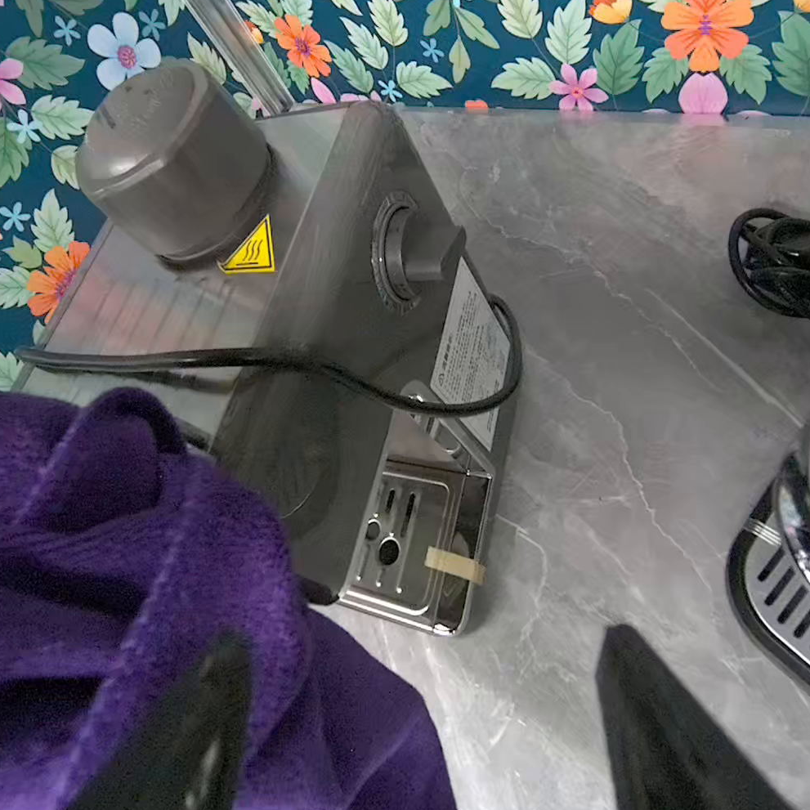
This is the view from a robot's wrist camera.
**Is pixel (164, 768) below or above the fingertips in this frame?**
Pixel (164, 768) appears below the fingertips in the frame.

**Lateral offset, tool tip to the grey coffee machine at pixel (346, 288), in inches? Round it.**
Approximately 1 inch left.

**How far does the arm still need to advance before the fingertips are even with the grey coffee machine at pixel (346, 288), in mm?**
Estimated 151 millimeters.

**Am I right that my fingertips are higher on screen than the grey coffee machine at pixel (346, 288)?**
No.

